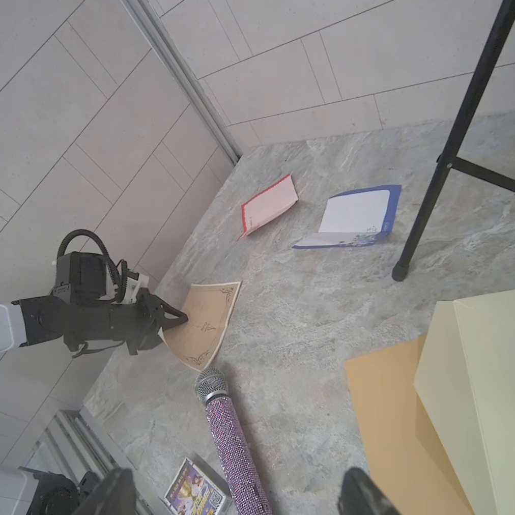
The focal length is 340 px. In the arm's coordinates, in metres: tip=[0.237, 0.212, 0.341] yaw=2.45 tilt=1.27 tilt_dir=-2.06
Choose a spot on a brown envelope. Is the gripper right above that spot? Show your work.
Brown envelope: at (412, 473)
Going straight down, the gripper lands: below the image
Error right in the image ~ 0.004 m
Error up in the image ~ 0.080 m
Image right, in the arm's axes = (cos(yaw), sin(yaw)) = (cos(2.45), sin(2.45)) = (-0.770, 0.638)
Image up, in the arm's axes = (-sin(yaw), cos(yaw)) = (-0.638, -0.770)
Move = error right * image right + error up * image up = 0.004 * (-0.770, 0.638) + 0.080 * (-0.638, -0.770) = (-0.054, -0.059) m
Goal = tip + move = (0.237, 0.212) + (-0.054, -0.059) = (0.183, 0.153) m
Distance to move = sqrt((-0.054)**2 + (-0.059)**2) = 0.080 m
Lined up (within 0.02 m)? 0.080 >= 0.02, so no
